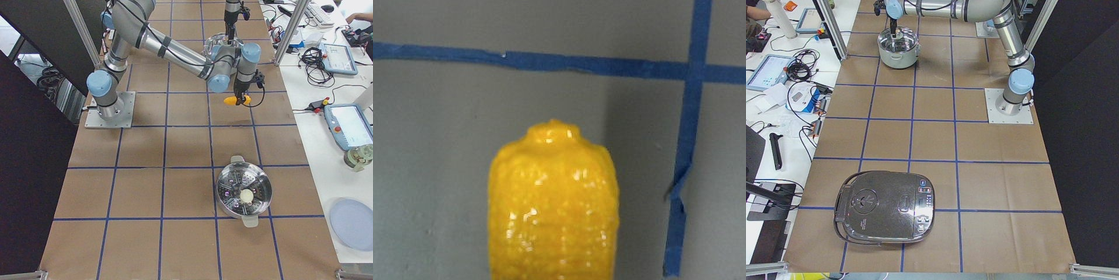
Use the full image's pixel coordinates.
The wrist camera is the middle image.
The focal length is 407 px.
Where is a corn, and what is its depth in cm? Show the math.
Location: (554, 241)
Opposite edges: (488, 245), (616, 245)
Size in the image = 616 - 488 = 128 px
True size: about 4.1 cm
Depth = focal length * true size / size in the image = 407 * 4.1 / 128 = 13.0 cm
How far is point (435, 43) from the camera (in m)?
0.228
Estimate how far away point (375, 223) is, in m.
0.242
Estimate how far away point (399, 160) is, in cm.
23.7
